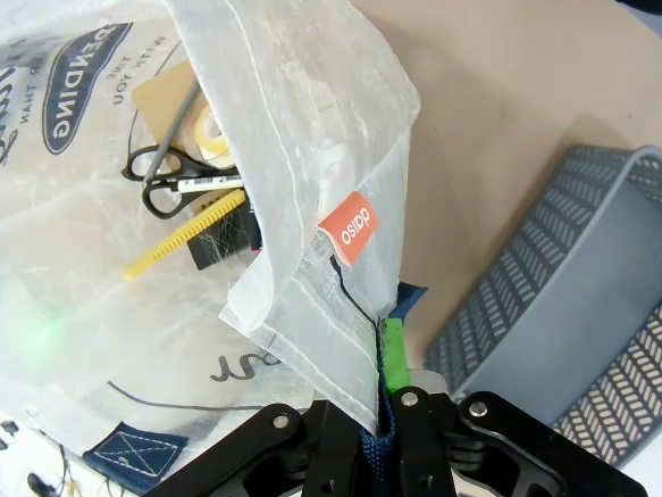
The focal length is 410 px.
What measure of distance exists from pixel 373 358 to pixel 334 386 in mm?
24

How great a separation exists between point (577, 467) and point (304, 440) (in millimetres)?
63

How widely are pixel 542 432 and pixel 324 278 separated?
6.8cm

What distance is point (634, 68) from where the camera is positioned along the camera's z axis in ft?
0.847

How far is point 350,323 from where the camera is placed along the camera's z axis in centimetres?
11.3

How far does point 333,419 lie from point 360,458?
0.041ft

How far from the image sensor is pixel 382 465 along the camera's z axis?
88mm

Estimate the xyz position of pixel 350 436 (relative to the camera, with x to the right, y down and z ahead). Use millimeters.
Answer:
(4, 43, 88)

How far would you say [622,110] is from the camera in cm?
27.2

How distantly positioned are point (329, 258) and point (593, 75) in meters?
0.300

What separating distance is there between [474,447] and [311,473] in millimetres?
39

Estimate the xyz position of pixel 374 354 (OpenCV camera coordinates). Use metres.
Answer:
(0.012, 0.030, 0.116)

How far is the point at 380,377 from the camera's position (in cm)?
11.1

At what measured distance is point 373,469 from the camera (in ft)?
0.289

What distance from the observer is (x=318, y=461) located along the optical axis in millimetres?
80

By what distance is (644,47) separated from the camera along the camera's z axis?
9.82 inches

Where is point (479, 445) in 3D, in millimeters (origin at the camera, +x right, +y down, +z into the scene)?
(35, 46, 85)

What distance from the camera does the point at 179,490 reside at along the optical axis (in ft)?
0.234
